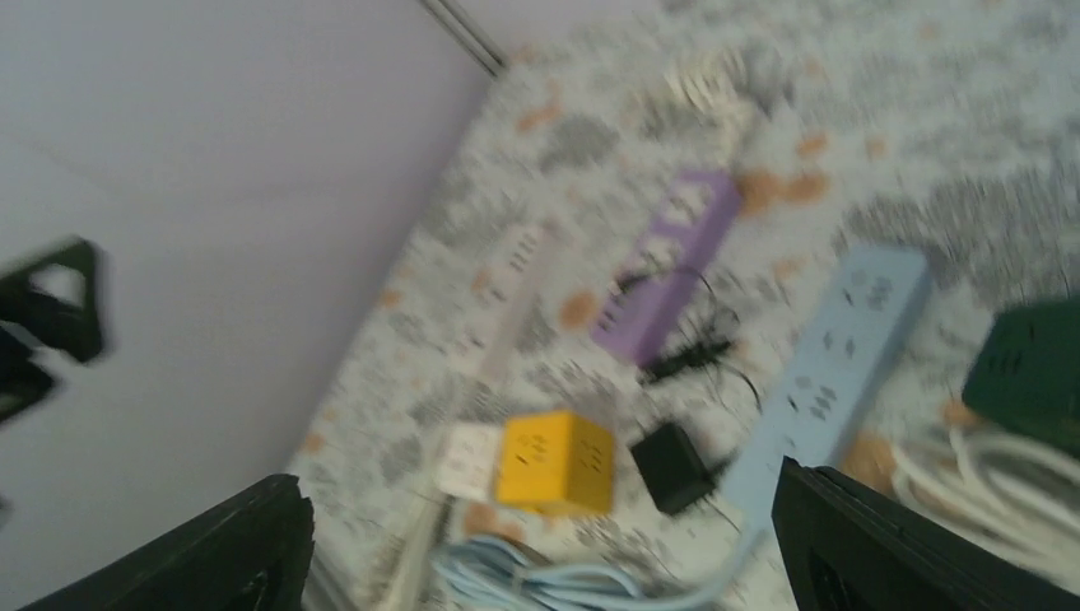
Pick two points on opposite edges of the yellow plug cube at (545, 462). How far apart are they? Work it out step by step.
Physical span ≈ 7.8 cm
Endpoints: (500, 461), (612, 464)
Span in the image = √((612 − 500)² + (464 − 461)²) = 112 px
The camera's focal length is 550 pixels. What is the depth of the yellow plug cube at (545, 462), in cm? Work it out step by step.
Distance from the camera = focal length × physical span ÷ span in the image = 550 × 7.8 ÷ 112 = 38.3 cm
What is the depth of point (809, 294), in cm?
35.9
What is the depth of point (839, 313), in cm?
31.3
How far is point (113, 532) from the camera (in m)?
0.623
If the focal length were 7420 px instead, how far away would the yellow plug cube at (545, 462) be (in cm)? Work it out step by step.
Distance from the camera = focal length × physical span ÷ span in the image = 7420 × 7.8 ÷ 112 = 516.8 cm
